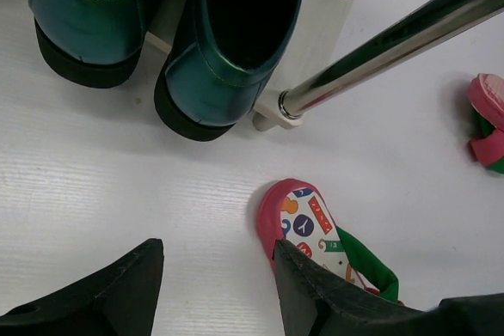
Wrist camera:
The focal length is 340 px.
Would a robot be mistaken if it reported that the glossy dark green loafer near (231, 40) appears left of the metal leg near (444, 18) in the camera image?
no
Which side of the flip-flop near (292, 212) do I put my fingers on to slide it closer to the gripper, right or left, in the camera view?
right
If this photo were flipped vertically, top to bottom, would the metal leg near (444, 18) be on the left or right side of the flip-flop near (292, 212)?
right
